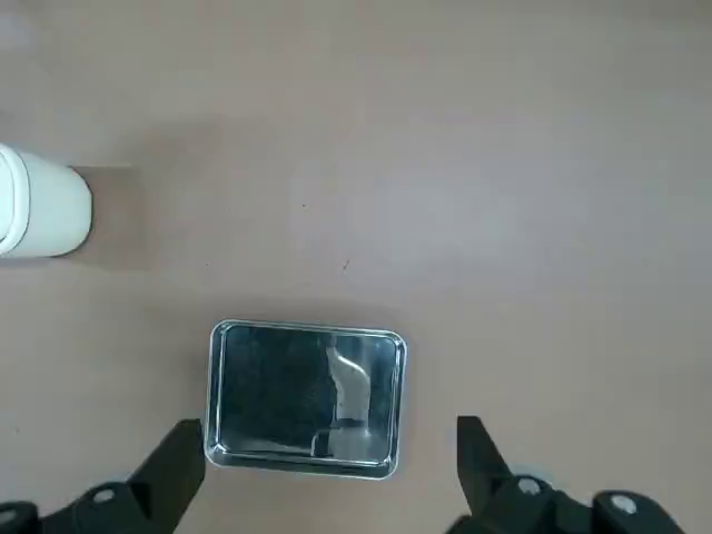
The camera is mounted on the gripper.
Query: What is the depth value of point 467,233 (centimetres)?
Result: The camera is 58.3 centimetres from point 467,233.
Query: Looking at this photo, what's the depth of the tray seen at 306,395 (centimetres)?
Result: It's about 58.6 centimetres away.
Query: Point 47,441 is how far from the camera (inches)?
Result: Estimated at 23.6 inches.
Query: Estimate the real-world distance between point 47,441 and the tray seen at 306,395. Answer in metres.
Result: Approximately 0.373 metres.
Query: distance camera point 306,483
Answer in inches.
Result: It's about 23.5 inches away.
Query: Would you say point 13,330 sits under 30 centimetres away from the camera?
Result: No.
